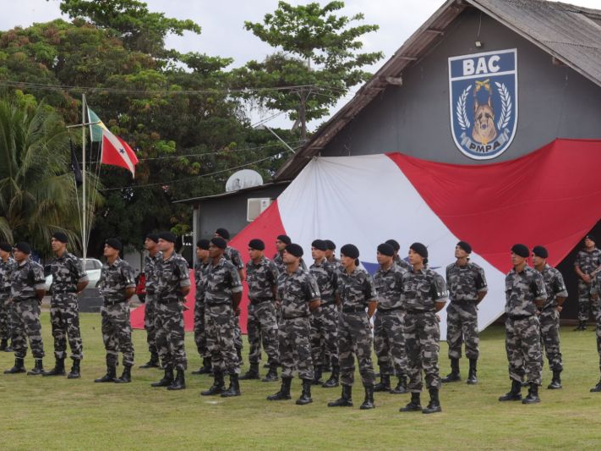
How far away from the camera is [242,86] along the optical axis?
43.1 m

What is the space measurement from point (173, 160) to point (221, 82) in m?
4.62

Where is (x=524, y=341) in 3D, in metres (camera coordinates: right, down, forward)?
(2.45, 1.27, 11.61)

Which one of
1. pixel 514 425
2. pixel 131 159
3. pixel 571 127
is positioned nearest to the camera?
pixel 514 425

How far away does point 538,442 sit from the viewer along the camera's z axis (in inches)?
350

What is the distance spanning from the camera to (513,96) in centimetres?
2111

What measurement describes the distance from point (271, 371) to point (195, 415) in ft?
10.5

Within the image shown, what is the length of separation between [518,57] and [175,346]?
11232 millimetres

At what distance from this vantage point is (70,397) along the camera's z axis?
12420 millimetres

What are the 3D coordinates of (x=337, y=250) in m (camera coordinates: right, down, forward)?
(0.77, 0.53, 22.10)

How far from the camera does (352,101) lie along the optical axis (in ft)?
76.3

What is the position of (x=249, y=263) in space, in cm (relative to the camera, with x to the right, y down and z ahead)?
(-67, 50, 1398)

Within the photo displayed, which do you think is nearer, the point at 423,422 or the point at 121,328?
the point at 423,422

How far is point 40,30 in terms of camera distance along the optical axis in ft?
131

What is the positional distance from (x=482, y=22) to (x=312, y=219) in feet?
17.5

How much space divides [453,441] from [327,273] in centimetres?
425

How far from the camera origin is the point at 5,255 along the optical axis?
1699 cm

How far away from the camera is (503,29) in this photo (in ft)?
70.2

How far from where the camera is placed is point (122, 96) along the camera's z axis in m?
39.0

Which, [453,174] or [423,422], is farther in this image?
[453,174]

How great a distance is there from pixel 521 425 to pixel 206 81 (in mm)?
33194

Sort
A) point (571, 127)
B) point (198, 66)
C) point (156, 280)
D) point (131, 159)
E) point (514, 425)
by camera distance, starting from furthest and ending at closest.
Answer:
point (198, 66) → point (131, 159) → point (571, 127) → point (156, 280) → point (514, 425)
